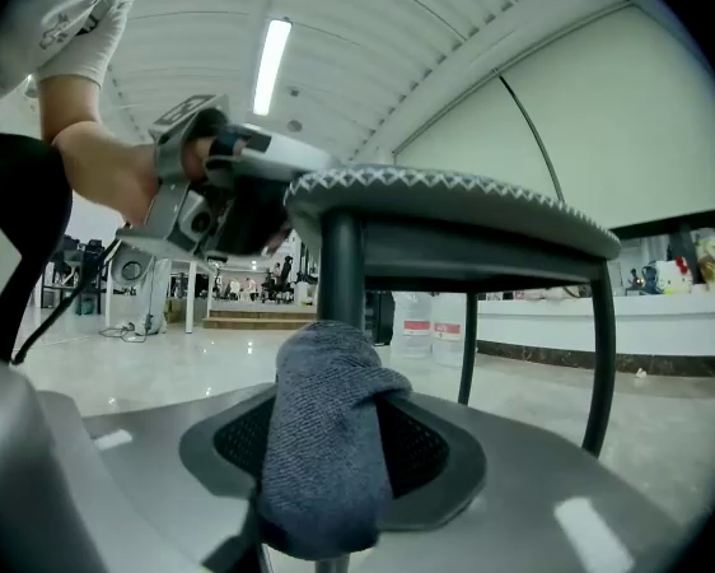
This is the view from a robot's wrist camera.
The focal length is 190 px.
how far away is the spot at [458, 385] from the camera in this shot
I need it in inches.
I'd estimate 29 in.

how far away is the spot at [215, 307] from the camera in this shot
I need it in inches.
I'd estimate 84 in.

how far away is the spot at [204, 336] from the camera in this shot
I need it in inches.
I'd estimate 53 in.

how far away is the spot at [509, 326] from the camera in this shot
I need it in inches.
I'd estimate 45 in.

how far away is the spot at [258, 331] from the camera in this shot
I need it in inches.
I'd estimate 76 in.

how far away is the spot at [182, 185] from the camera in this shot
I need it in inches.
I'd estimate 4 in.

